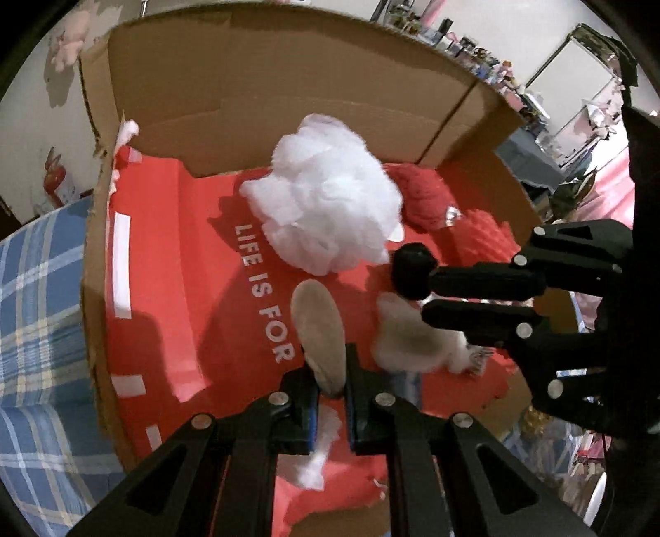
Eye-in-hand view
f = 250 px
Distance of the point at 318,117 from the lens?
5.4in
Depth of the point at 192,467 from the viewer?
1.8in
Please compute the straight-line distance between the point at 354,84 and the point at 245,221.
5.1in
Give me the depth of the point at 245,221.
6.6in
